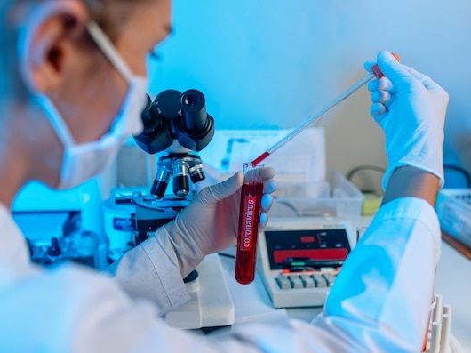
Input: I'd like the distance from the camera to the blue latex glove at (408, 116).
A. 31.8in
B. 55.6in
C. 97.3in
D. 18.2in
Output: A
Input: Camera distance of the white plastic box at (319, 199)?
A. 13.0in
B. 43.4in
C. 19.4in
D. 29.1in
Output: B
Input: So how far away from us is the glass pipette at (321, 112) in this picture?
A. 33.4in
B. 22.0in
Output: A
Input: Say whether the optical microscope is located less than 70in from the camera that shot this.
A. Yes
B. No
Output: A
Input: How far away from the viewer does the white face mask sit?
A. 25.8in
B. 12.2in
C. 54.6in
Output: A
Input: Depth to the surface at (3, 111), please.
A. 51.0in
B. 23.6in
Output: B
Input: How far does the surface at (3, 88) lie from the point of view of this shot?
A. 23.3in
B. 34.5in
C. 10.6in
D. 15.7in
Output: A
